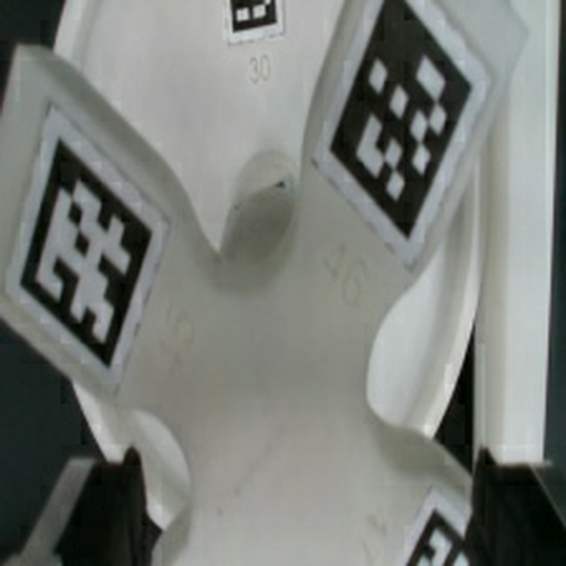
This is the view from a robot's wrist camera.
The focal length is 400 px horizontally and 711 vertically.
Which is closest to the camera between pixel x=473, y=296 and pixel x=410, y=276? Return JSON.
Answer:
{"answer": "pixel x=410, y=276"}
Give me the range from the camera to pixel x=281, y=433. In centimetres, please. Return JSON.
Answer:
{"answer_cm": 8.6}
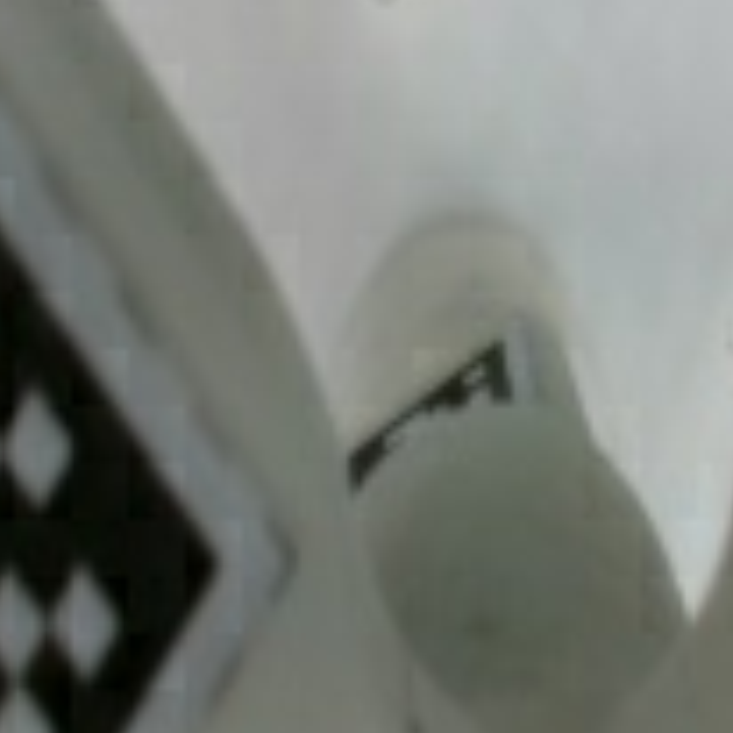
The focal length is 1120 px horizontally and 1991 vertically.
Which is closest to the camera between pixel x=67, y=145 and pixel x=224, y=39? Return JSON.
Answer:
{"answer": "pixel x=67, y=145"}
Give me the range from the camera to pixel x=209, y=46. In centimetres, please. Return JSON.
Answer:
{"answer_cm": 16.2}
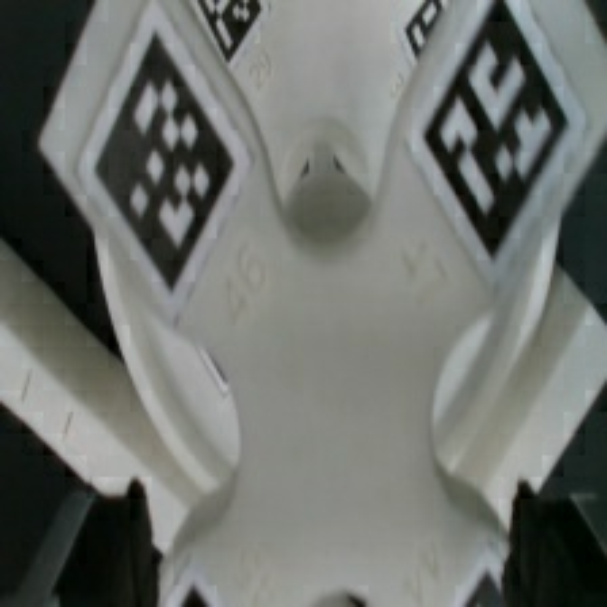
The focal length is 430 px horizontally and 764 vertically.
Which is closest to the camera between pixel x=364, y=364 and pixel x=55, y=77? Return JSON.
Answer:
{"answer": "pixel x=364, y=364"}
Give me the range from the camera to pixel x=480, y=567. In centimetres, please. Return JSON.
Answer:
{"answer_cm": 9.5}
